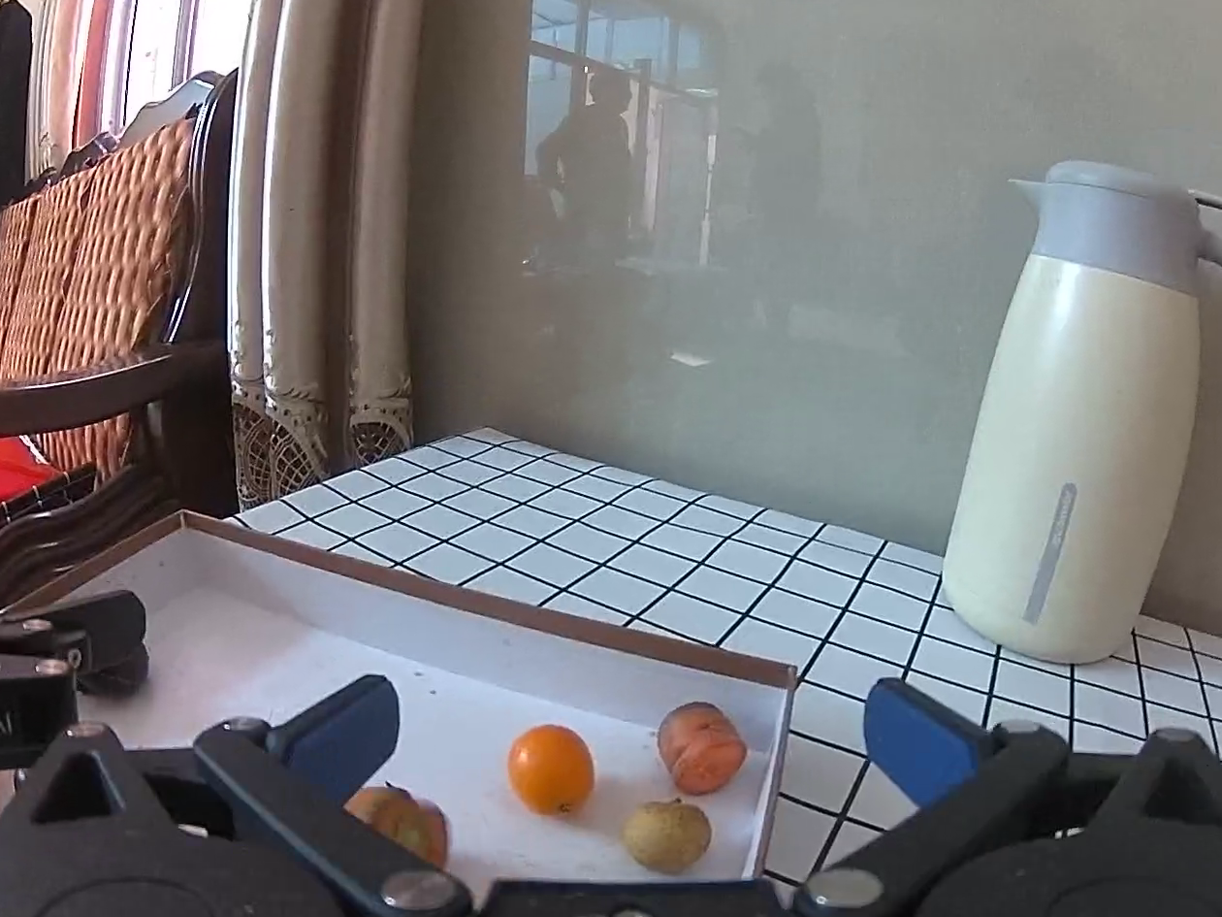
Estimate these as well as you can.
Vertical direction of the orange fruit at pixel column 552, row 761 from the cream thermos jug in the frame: down
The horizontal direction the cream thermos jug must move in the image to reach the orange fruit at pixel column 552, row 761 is left.
